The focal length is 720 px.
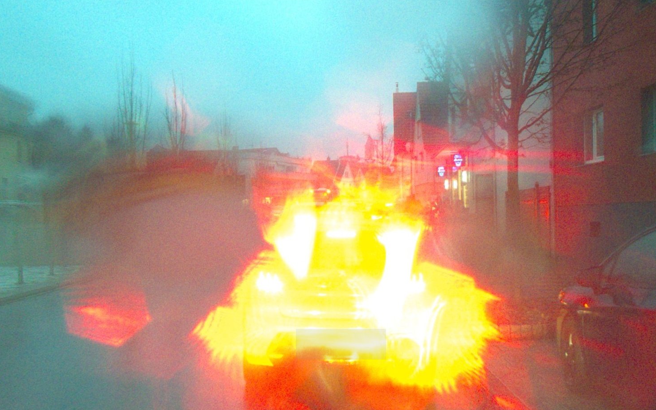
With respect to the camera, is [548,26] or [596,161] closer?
[548,26]

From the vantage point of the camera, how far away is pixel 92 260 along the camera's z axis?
1730 cm

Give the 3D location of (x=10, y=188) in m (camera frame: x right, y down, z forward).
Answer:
(-22.02, -1.08, 50.37)

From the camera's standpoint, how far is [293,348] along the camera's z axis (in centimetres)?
585

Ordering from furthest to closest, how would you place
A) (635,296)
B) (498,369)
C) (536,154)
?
1. (536,154)
2. (498,369)
3. (635,296)

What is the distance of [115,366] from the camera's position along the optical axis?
23.3 feet

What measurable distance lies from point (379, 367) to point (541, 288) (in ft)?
25.6

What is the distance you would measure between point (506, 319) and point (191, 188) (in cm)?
6545

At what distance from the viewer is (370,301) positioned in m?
5.91

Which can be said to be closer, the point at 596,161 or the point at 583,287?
the point at 583,287

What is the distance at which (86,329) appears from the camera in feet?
30.1

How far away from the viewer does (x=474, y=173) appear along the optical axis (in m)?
29.4

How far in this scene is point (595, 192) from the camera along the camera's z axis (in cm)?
1600

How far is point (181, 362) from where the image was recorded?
7287 millimetres

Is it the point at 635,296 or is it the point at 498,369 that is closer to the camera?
the point at 635,296

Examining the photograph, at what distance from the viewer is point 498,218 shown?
2426cm

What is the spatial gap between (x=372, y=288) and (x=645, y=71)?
9.75 meters

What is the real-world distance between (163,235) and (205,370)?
58.4 feet

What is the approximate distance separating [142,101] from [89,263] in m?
9.21

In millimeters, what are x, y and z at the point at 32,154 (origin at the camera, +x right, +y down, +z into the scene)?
(-22667, -3735, 55753)

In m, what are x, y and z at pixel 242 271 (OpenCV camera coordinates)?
(-0.72, 0.54, 6.10)

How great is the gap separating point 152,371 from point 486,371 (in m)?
3.23

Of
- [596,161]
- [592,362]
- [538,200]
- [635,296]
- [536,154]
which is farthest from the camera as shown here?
[536,154]
